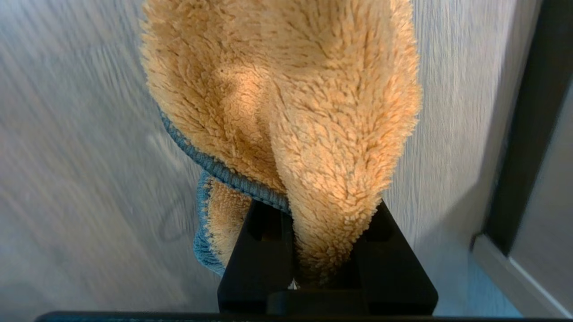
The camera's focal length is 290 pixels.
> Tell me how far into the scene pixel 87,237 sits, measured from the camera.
~0.360 m
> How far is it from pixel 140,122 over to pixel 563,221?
~0.507 m
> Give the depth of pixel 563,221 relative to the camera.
~0.345 m
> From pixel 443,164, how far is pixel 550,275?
~0.200 m
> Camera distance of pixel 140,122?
~0.300 m
